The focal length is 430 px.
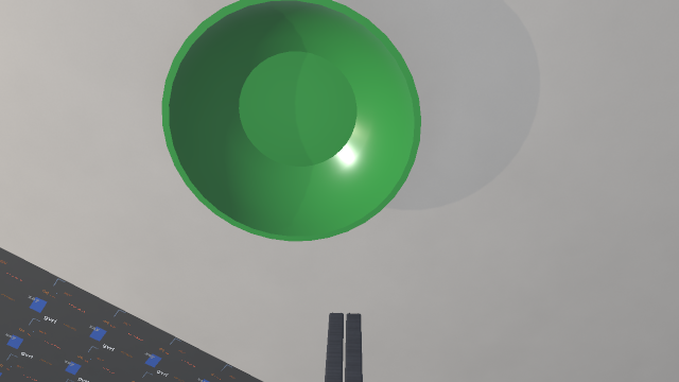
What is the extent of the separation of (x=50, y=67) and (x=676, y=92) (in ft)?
1.037

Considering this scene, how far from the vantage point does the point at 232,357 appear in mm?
300

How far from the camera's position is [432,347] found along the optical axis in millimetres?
299

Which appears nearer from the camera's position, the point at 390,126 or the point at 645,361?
the point at 390,126

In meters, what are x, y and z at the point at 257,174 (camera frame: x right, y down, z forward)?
(-0.043, -0.009, 0.226)

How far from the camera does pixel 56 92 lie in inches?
8.53

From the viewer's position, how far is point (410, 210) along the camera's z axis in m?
0.250

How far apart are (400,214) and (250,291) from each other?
0.354ft

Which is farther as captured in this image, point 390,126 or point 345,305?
point 345,305

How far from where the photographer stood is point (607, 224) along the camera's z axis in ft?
0.838

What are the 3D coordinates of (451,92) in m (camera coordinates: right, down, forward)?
(0.057, -0.050, 0.219)

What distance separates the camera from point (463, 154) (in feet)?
0.769

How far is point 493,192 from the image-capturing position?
245 mm

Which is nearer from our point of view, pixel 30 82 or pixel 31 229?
pixel 30 82

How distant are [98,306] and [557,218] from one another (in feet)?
5.255

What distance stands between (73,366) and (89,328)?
0.218m

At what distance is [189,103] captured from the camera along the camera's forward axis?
0.196 m
